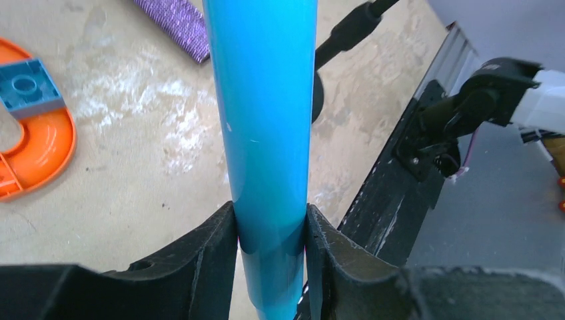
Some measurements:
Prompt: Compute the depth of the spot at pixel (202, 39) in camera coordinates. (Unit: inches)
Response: Somewhere near 11.0 inches.

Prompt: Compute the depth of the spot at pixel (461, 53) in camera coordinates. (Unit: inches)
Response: Somewhere near 23.5 inches.

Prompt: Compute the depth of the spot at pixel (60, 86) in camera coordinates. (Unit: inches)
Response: Somewhere near 9.3 inches.

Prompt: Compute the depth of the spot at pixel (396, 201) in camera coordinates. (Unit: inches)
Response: Somewhere near 15.7 inches.

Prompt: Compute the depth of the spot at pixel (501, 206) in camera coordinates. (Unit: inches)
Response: Somewhere near 21.1 inches.

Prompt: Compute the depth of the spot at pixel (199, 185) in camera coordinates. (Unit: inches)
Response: Somewhere near 10.9 inches.

